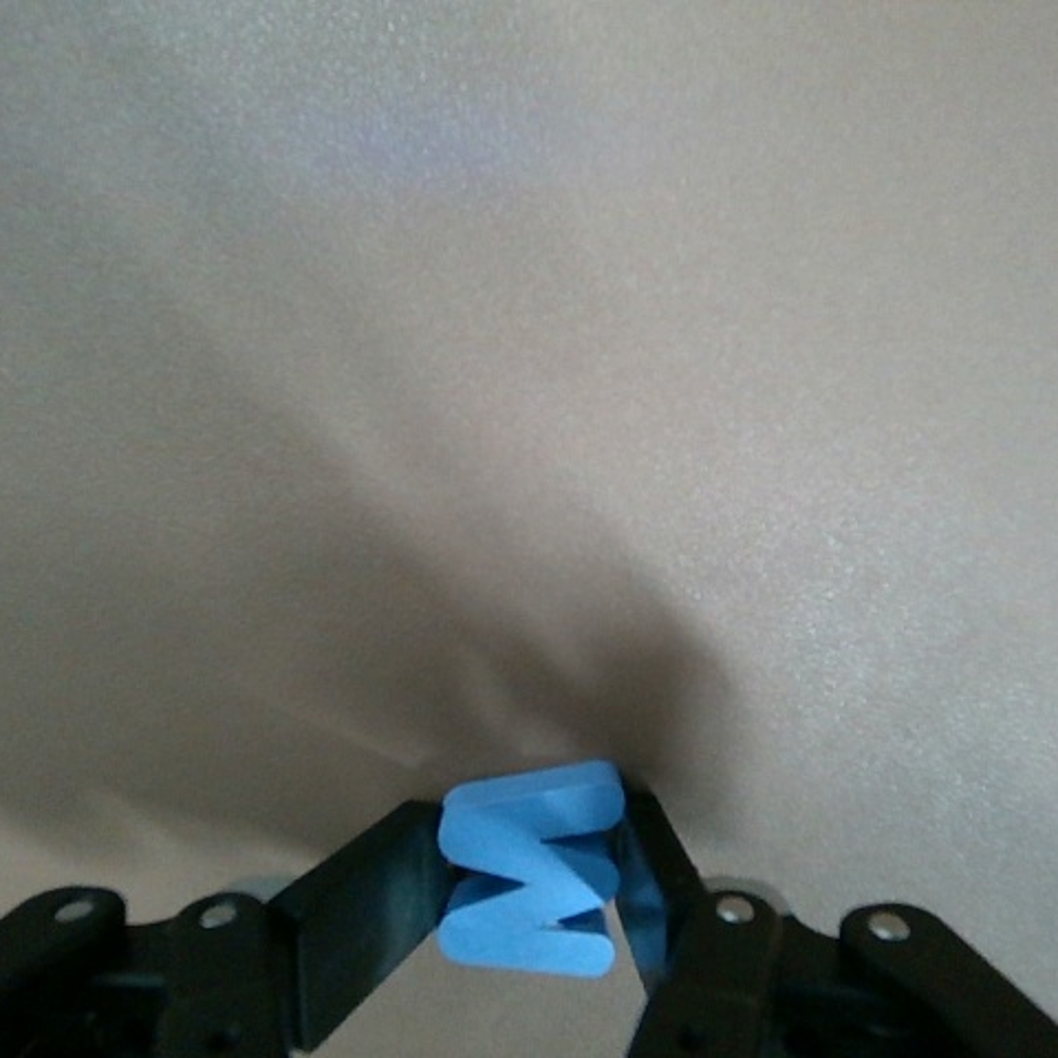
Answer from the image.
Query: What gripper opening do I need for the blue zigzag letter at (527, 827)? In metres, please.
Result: About 0.024 m.
